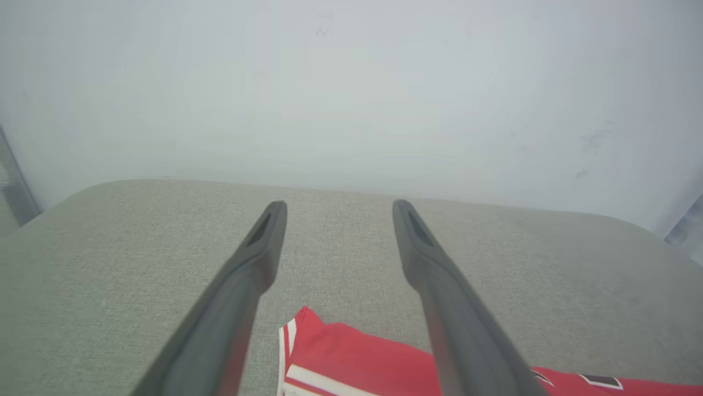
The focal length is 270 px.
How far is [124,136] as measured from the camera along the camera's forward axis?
609 millimetres

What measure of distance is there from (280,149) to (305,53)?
0.219 meters

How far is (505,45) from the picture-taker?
559 mm

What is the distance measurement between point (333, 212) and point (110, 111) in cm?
56.8

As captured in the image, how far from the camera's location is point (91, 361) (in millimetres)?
198

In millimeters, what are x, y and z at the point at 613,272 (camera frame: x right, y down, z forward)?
(376, 120, 367)

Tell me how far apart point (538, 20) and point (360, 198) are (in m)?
0.525

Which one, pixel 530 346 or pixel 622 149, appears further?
pixel 622 149

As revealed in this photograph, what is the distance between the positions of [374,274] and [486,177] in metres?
0.535

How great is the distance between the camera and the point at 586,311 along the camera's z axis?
298mm

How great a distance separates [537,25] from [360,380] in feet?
2.324

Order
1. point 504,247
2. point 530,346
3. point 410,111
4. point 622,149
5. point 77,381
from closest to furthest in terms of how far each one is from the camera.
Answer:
point 77,381, point 530,346, point 504,247, point 410,111, point 622,149

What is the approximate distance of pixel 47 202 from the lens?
683 mm

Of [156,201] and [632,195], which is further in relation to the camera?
[632,195]

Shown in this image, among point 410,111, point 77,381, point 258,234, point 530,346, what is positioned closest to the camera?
point 258,234

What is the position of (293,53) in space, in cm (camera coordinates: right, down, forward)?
(-11.5, -27.4, 54.5)

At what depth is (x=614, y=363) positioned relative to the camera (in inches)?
9.69

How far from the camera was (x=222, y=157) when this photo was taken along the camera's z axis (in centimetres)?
64.3

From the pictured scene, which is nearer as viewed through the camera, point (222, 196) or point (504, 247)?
point (504, 247)

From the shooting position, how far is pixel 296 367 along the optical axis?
0.691ft

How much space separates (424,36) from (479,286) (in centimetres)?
48.2

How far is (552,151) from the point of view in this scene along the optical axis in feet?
2.255

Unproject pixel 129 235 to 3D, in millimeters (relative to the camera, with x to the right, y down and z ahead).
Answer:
(-272, 58, 327)
